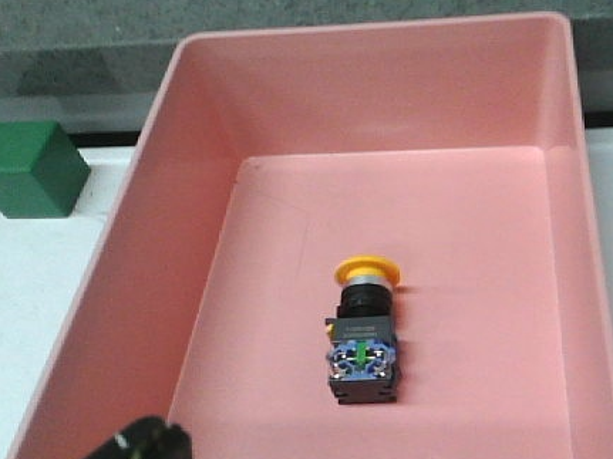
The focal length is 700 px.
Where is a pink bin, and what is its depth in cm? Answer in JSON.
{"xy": [423, 144], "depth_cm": 48.8}
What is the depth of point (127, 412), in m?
0.349
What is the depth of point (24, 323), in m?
0.445
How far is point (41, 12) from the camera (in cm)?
48.9
